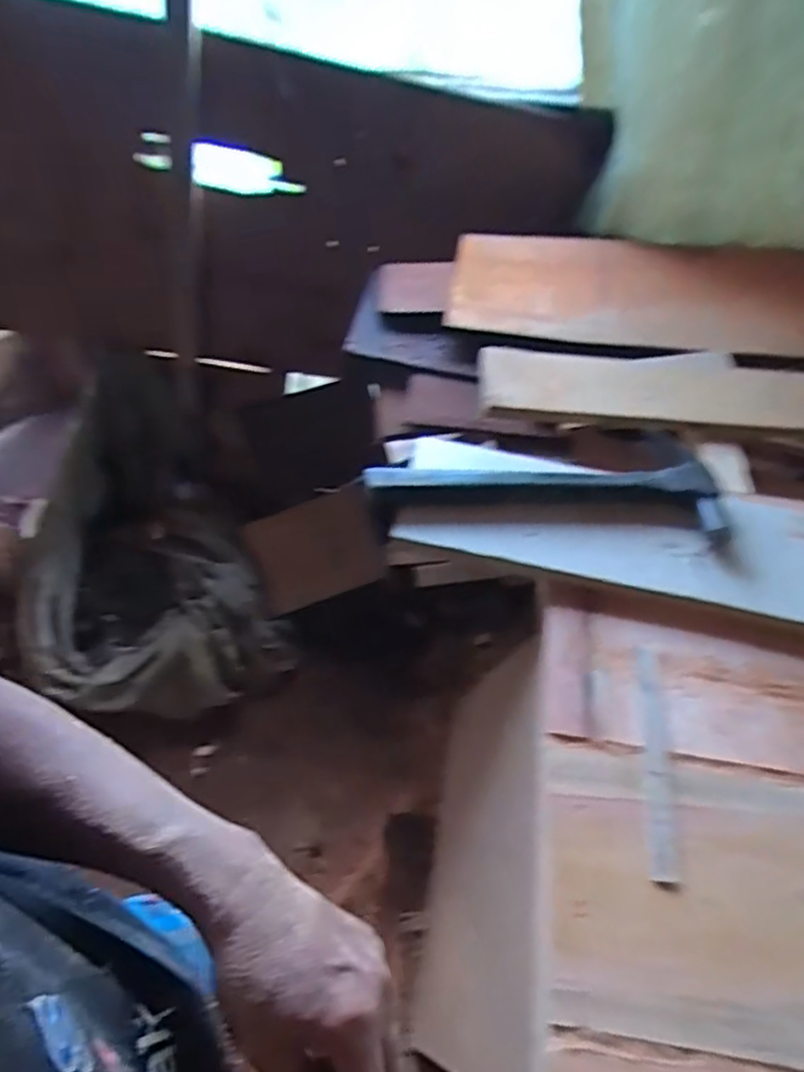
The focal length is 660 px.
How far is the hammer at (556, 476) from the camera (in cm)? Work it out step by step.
Edges: (362, 471), (719, 494)
Physical span parallel to the image plane ~ 34.2 cm
Apparent span = sqrt((719 - 362)**2 + (494 - 471)**2) = 358 px
Depth = focal length * physical span / apparent span = 660 * 34.2 / 358 = 63.1 cm
